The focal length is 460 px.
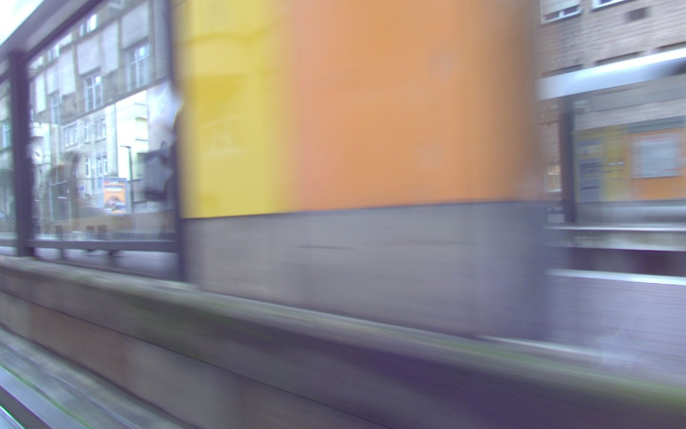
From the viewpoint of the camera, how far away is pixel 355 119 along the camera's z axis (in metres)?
2.07

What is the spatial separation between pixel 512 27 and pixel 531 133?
1.13 feet

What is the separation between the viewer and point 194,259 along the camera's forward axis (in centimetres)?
537

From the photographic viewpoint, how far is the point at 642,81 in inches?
54.4

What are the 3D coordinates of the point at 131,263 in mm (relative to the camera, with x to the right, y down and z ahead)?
(-2241, 505, 4894)

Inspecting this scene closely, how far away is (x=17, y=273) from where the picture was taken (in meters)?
4.73

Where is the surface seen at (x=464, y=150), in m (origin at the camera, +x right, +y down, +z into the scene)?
(0.41, -0.21, 1.58)

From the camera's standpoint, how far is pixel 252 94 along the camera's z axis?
7.55ft

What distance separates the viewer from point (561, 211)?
4.96 ft

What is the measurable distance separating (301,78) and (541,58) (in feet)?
3.08

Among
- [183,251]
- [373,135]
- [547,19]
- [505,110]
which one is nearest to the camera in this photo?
[547,19]

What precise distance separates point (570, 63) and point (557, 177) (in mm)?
350

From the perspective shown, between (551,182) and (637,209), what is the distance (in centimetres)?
25

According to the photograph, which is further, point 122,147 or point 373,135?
point 122,147

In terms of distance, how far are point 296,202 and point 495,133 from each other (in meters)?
1.05

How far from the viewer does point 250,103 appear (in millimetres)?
2548

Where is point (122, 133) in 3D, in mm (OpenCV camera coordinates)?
(-20292, -7195, 42252)

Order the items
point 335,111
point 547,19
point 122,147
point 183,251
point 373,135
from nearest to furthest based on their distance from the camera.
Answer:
point 547,19, point 373,135, point 335,111, point 183,251, point 122,147

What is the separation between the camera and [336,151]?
215cm

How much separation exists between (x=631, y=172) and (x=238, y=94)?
1771mm

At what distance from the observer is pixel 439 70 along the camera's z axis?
1.62 m

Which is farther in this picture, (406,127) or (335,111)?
(335,111)

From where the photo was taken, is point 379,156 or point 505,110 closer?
point 505,110
